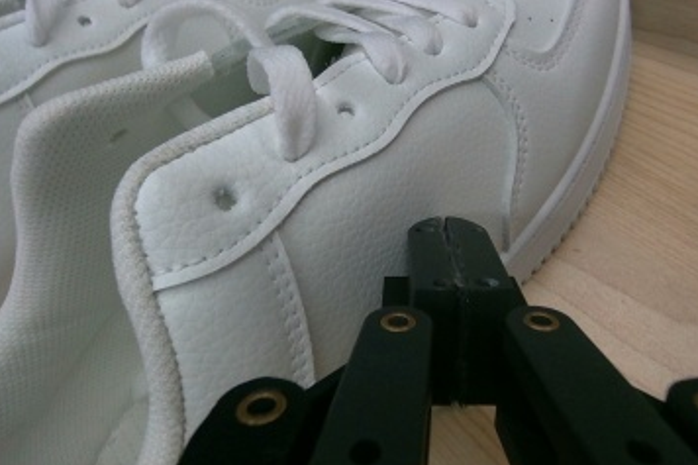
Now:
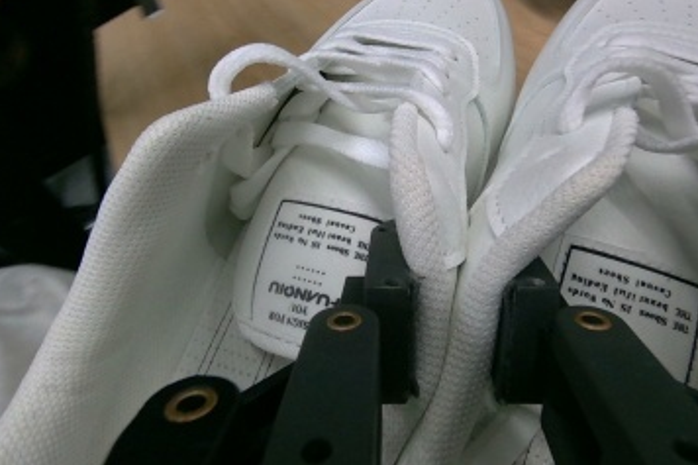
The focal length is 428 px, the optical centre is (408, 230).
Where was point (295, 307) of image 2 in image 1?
out of view
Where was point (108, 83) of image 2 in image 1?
out of view
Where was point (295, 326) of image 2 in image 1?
out of view
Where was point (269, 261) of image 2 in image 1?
out of view
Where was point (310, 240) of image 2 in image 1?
out of view
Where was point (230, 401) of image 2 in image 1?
on the gripper
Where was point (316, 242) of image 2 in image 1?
out of view
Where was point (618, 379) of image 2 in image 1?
on the gripper
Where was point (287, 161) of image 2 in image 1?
out of view
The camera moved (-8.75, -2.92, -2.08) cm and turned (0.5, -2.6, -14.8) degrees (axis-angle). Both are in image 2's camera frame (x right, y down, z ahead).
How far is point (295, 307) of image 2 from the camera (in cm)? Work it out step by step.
In image 1: out of view, so can't triangulate
Depth ~ 11.8 cm
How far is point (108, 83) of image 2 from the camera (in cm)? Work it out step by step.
In image 1: out of view, so can't triangulate
Depth ~ 38.0 cm
